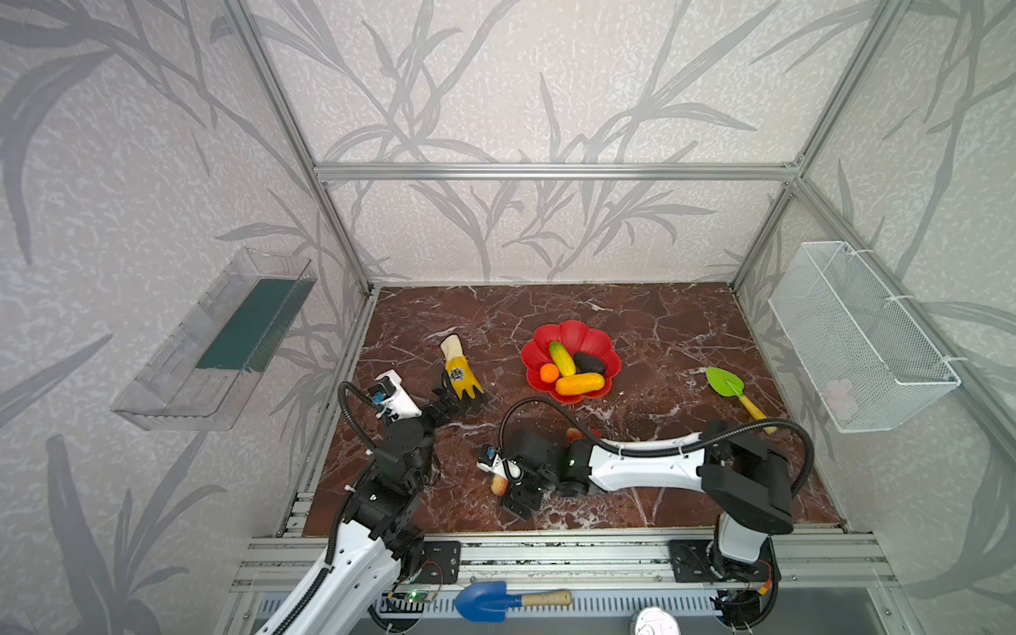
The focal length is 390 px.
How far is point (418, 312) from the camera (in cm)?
116.8
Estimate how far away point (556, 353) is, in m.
1.021
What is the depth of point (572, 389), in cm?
96.2
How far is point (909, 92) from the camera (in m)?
0.711
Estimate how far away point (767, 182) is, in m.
1.015
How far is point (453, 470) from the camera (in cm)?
87.2
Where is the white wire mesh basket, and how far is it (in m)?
(885, 374), 0.615 m
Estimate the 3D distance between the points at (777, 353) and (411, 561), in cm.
104.3
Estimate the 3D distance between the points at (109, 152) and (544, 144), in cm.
75.0
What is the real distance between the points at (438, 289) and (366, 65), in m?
0.607
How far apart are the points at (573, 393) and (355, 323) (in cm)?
70.9
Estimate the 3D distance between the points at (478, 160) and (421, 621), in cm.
97.3
